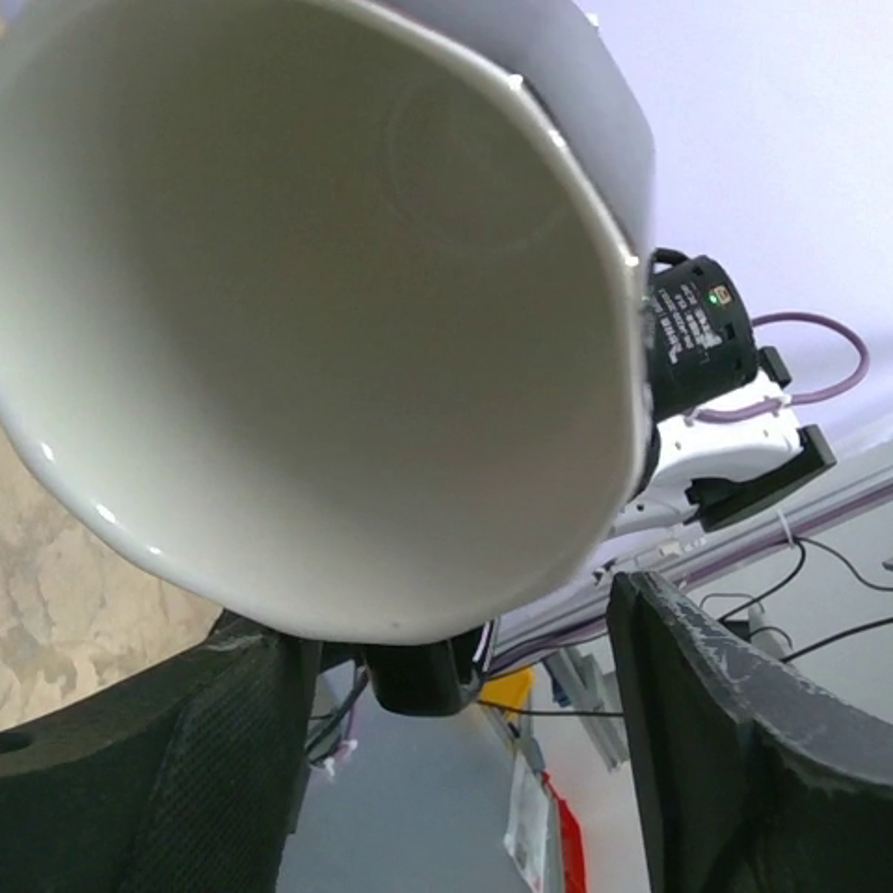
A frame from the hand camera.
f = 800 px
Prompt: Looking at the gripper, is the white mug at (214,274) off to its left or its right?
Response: To line up with the white mug, the gripper must shift left.

